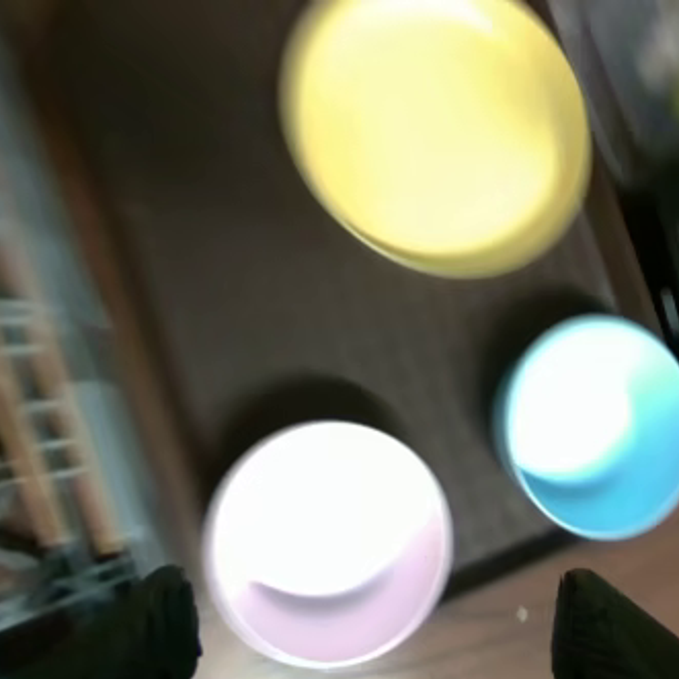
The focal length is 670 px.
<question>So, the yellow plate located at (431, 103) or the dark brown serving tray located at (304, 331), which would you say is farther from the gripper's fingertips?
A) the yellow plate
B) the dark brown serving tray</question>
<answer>A</answer>
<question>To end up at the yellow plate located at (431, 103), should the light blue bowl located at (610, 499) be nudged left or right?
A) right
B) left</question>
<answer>B</answer>
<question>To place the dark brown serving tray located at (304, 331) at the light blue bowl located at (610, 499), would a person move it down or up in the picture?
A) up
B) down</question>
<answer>B</answer>
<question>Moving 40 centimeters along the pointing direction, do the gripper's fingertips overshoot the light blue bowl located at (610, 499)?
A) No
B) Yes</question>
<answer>B</answer>
